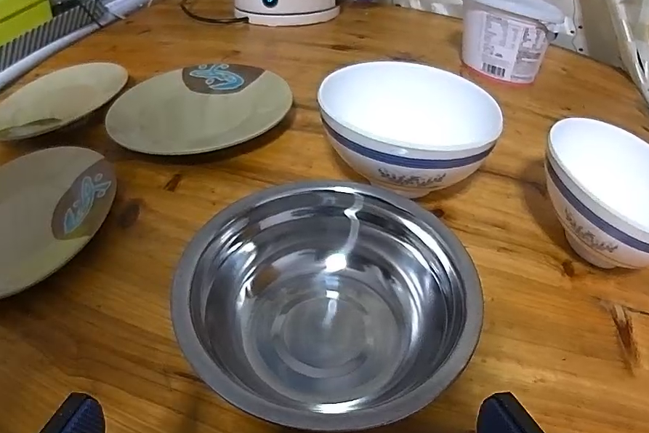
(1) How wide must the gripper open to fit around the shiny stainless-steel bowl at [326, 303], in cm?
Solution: My estimate is 12.7 centimeters.
